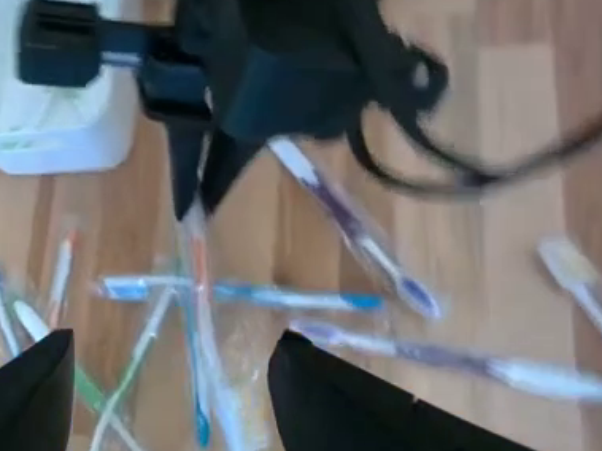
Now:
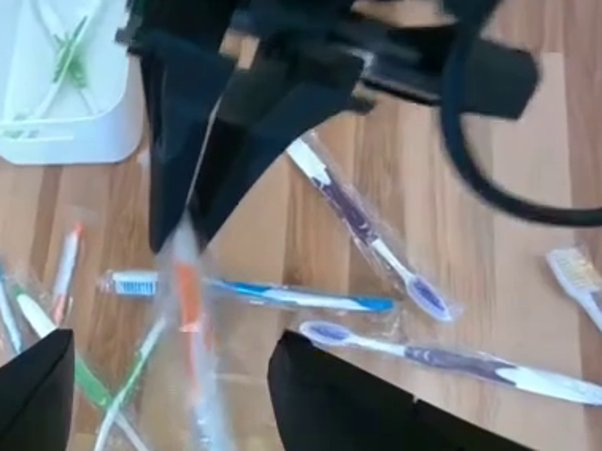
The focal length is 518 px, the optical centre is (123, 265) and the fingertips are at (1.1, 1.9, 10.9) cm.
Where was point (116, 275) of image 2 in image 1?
[109, 281]
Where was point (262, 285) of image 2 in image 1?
[253, 286]
